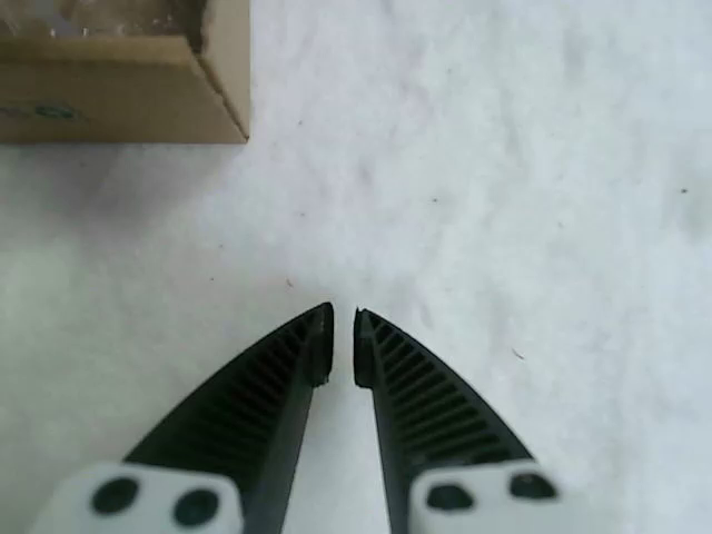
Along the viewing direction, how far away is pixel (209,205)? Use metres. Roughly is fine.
I'd estimate 0.15m.
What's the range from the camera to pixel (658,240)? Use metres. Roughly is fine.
Pixel (658,240) sits about 0.15m away.
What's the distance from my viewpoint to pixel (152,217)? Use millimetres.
Maybe 144mm.
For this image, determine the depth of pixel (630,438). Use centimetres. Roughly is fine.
About 15cm.
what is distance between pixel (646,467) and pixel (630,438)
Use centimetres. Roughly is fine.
About 1cm, straight-line.
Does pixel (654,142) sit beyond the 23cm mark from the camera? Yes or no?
No.
